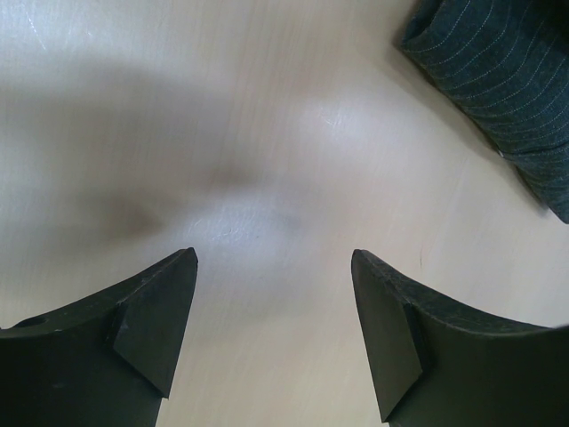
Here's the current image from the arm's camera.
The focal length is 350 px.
1. How far forward is the fabric @ (494, 55), measured from the fingertips along where the gripper points in cm?
Something like 8.7 cm.
2. Camera view: the fabric @ (494, 55) left or right of the gripper?
It's right for the fabric @ (494, 55).
